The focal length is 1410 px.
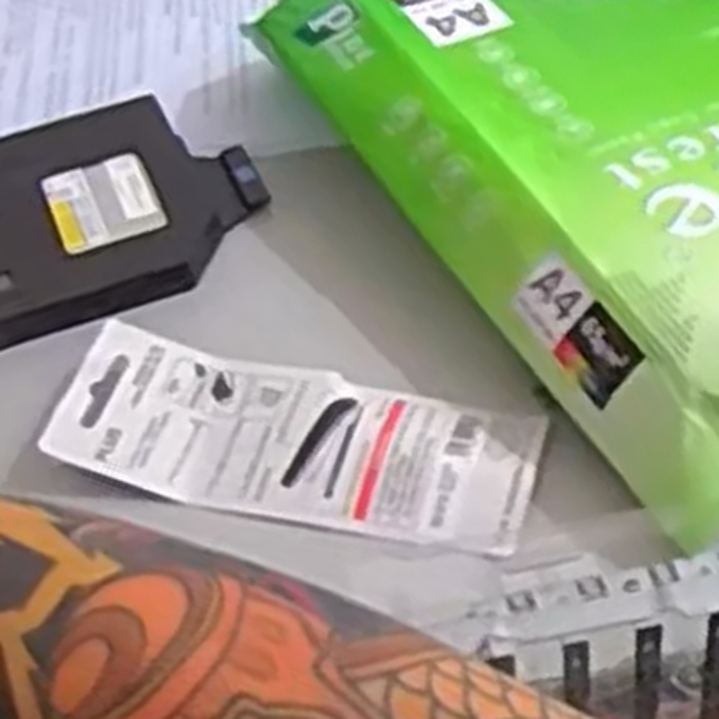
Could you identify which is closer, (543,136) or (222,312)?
(543,136)

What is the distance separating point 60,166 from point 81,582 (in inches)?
15.78

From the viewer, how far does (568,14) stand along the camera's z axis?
64.5 centimetres

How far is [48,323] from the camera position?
61.8cm

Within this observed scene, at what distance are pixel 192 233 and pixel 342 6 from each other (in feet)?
0.415

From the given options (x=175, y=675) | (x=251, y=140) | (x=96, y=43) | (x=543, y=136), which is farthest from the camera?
(x=96, y=43)

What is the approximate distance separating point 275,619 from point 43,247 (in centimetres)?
37.2

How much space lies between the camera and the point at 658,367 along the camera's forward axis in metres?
0.483

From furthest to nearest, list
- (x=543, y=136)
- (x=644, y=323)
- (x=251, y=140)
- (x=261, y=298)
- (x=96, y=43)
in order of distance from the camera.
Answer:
1. (x=96, y=43)
2. (x=251, y=140)
3. (x=261, y=298)
4. (x=543, y=136)
5. (x=644, y=323)

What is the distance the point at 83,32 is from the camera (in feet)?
2.682

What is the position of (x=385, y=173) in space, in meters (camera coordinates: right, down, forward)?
(0.011, -0.081, 0.614)

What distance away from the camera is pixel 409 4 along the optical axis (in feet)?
2.150

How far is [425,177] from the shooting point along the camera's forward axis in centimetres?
58.6

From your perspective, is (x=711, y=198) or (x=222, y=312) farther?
(x=222, y=312)

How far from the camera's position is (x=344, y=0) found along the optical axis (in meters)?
0.654

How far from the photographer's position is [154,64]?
778 mm

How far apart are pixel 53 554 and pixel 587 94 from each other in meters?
0.346

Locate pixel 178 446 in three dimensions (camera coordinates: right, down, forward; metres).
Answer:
(-0.070, 0.034, 0.552)

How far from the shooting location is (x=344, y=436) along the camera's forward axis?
539 mm

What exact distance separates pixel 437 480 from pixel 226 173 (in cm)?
23.2

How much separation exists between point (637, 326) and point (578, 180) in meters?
0.080

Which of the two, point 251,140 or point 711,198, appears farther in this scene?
point 251,140

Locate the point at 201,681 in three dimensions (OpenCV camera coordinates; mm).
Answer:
(-34, 68, 300)
